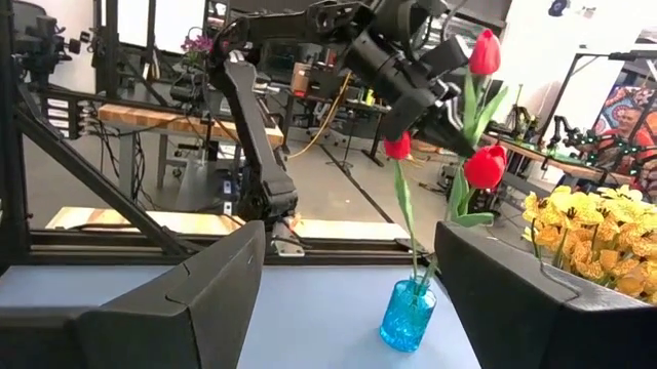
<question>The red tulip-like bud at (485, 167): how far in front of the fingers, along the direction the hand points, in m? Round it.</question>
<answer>0.21 meters</answer>
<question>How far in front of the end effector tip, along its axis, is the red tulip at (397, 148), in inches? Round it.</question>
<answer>10 inches</answer>
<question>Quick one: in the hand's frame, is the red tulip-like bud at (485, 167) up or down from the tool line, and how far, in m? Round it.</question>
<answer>0.04 meters down</answer>
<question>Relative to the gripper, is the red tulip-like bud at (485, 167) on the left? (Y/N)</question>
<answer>N</answer>
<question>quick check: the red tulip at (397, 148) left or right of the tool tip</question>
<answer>Right</answer>
